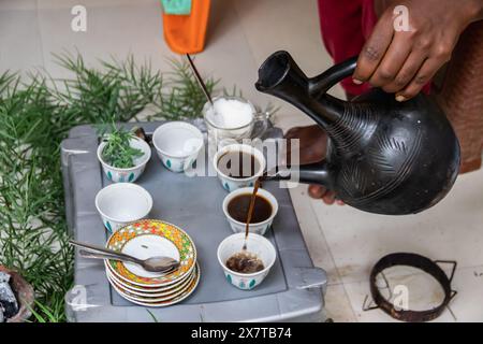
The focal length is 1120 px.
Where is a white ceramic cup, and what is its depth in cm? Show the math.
Location: (251, 247)
Edges: (228, 281), (264, 238)
Size in the image = √((264 − 228)² + (281 − 238)²) = 56 px
Physical size ≈ 7.0 cm
Depth = focal length × physical size / size in the image = 1120 × 7.0 / 56 = 140.0 cm
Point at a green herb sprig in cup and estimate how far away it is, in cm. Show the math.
Location: (119, 147)
Edges: (112, 124), (127, 168)
Size in the image = √((127 − 112)² + (168 − 124)²) = 46 px
Physical size ≈ 6.1 cm
Depth = focal length × physical size / size in the image = 1120 × 6.1 / 46 = 148.5 cm
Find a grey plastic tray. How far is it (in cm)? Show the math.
Location: (205, 232)
Edges: (66, 202), (321, 299)
Size in the image = √((321 − 66)² + (299 − 202)²) = 273 px
Physical size ≈ 34.2 cm
Depth = focal length × physical size / size in the image = 1120 × 34.2 / 273 = 140.3 cm
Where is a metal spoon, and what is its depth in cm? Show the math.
Location: (119, 256)
Edges: (69, 242), (177, 268)
Size in the image = √((177 − 69)² + (268 − 242)²) = 111 px
Physical size ≈ 13.6 cm
Depth = focal length × physical size / size in the image = 1120 × 13.6 / 111 = 137.2 cm
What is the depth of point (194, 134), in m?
1.554
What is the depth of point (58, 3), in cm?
215.6
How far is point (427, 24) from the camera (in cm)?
125.7
